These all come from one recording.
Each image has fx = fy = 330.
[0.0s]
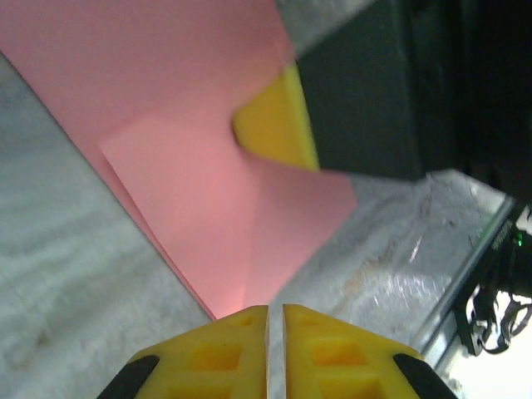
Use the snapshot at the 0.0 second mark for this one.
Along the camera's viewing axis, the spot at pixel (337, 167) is 0.106 meters out.
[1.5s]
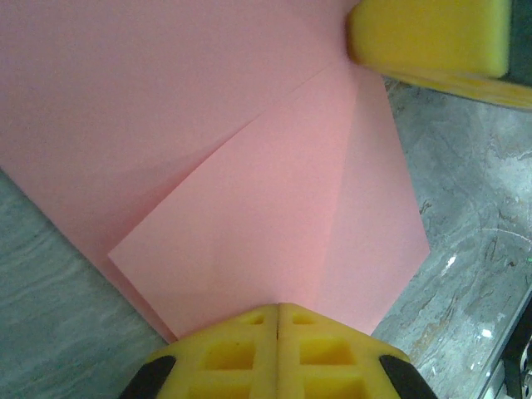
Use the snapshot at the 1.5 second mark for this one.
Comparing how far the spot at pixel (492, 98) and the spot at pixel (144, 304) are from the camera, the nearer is the spot at pixel (144, 304).
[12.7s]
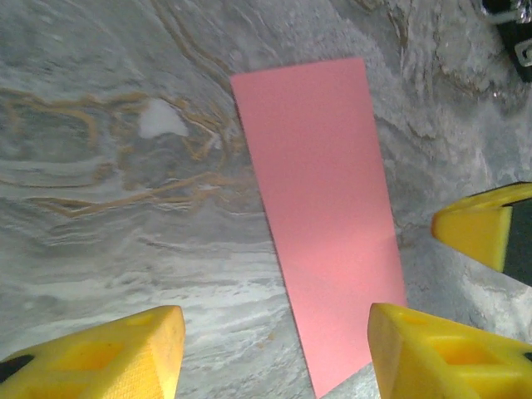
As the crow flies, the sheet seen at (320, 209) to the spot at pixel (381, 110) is 0.090 meters.
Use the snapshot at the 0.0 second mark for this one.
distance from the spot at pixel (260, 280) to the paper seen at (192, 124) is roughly 0.073 meters
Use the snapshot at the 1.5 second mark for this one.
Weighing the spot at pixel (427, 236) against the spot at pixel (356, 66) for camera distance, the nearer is the spot at pixel (356, 66).
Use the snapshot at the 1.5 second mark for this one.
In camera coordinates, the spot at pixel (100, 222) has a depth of 0.063 meters.
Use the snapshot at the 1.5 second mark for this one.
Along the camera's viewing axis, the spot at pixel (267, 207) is 0.087 meters out.
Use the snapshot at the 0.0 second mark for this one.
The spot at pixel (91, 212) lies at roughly 0.104 meters from the camera.
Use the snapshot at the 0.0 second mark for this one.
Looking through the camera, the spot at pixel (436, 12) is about 0.096 meters away.
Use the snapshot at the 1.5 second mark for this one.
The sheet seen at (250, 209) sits 0.084 meters from the camera.
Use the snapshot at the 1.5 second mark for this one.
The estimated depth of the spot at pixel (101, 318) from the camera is 0.066 meters.
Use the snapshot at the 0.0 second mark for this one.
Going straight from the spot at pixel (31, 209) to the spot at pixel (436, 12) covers 0.133 meters.
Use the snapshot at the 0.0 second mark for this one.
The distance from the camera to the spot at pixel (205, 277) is 0.131 meters.
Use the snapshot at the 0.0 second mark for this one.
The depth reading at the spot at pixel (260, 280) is 0.148 meters.
